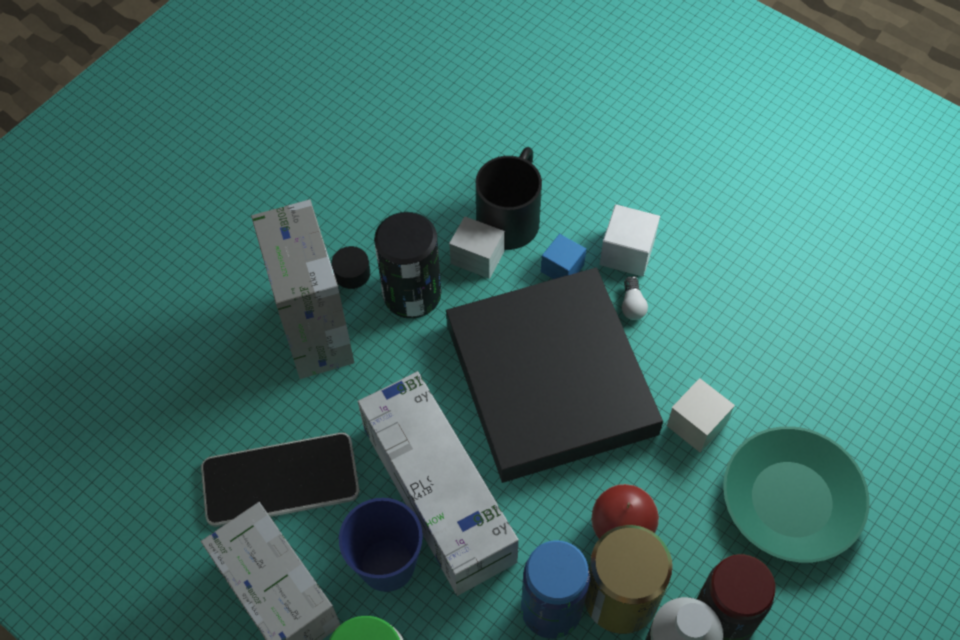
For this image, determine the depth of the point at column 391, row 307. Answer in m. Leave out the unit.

1.32

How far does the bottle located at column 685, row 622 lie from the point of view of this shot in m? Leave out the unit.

1.03

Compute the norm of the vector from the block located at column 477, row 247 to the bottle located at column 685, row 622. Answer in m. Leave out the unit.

0.49

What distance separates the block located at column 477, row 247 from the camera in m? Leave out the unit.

1.33

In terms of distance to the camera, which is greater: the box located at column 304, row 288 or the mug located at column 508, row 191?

mug

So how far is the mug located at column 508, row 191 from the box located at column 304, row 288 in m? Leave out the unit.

0.34

